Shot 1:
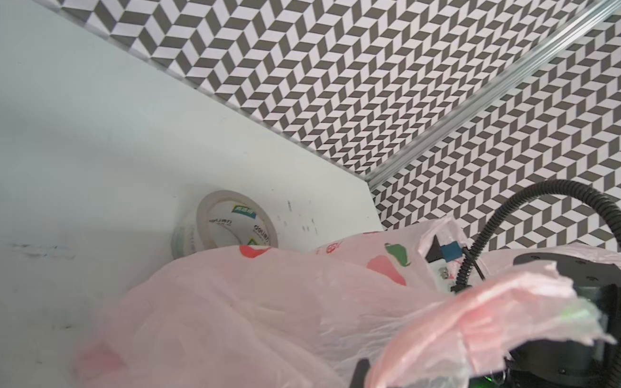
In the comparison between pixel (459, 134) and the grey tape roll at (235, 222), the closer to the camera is the grey tape roll at (235, 222).
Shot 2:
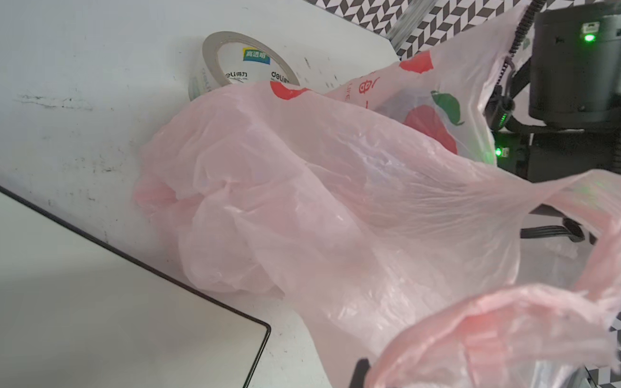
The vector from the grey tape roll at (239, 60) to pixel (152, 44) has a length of 84 mm.
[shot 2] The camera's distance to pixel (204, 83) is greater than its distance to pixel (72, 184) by 73 mm.
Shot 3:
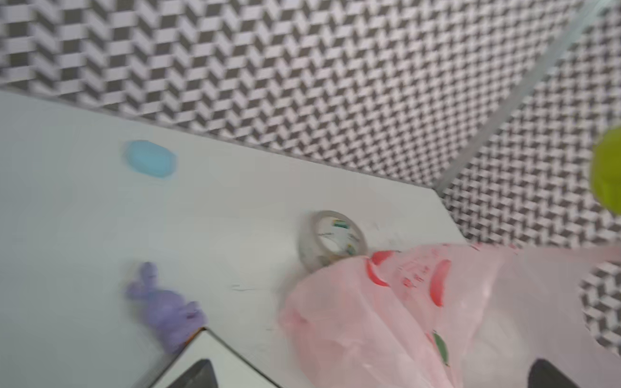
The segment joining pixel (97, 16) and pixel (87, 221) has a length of 260 mm.
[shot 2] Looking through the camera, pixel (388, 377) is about 82 mm away.
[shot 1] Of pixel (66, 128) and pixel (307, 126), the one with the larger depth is pixel (307, 126).
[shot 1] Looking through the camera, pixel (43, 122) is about 348 mm away.
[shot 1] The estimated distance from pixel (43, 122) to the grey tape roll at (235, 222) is 198 mm.
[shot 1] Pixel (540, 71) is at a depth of 623 mm.
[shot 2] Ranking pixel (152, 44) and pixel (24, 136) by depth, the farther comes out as pixel (152, 44).
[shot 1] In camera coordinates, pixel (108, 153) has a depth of 378 mm.
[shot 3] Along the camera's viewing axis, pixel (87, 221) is 410 mm out.
